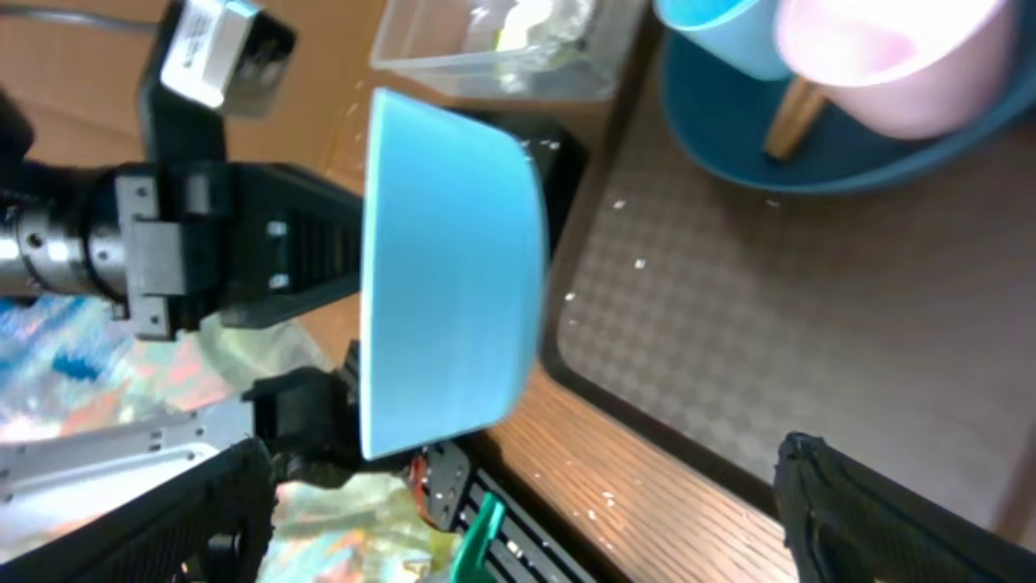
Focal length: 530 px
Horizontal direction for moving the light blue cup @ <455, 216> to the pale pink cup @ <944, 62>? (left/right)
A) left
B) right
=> B
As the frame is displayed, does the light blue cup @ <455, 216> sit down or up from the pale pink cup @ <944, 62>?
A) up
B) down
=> B
